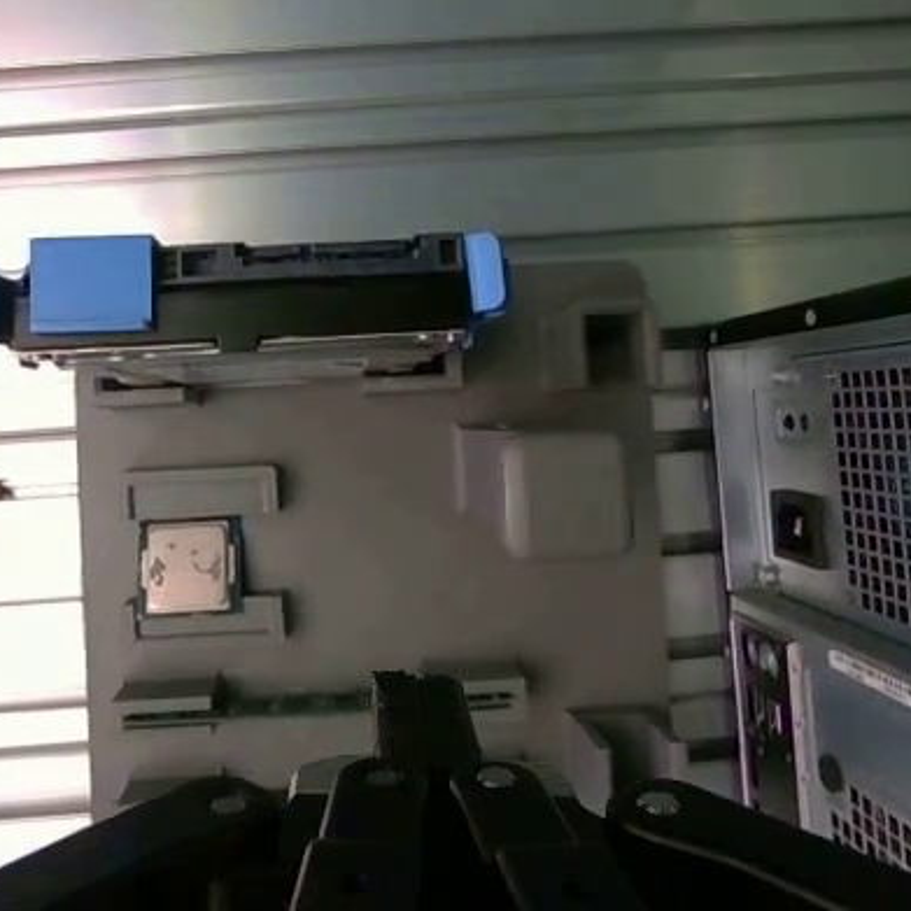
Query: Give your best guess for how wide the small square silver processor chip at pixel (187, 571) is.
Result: Around 3.4 centimeters, I'd say.
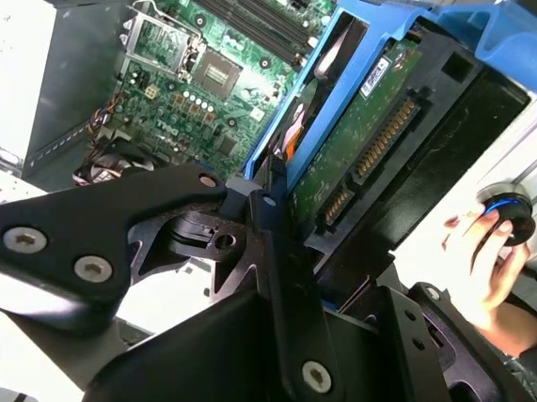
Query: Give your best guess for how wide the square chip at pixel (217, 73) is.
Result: Around 4.1 centimeters, I'd say.
